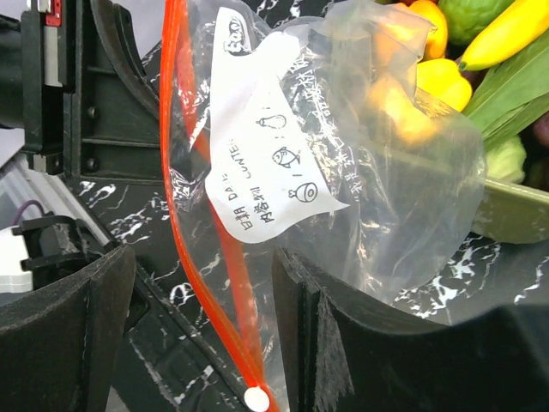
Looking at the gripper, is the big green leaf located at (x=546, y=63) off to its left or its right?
right
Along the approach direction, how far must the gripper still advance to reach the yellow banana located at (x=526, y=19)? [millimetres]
around 232mm
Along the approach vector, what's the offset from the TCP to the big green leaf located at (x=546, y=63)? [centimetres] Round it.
around 20cm
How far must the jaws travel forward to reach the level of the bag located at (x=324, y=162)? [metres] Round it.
around 0.06m
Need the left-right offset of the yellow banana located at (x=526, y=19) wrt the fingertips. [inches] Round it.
10in to the right
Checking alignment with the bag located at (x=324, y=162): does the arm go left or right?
right
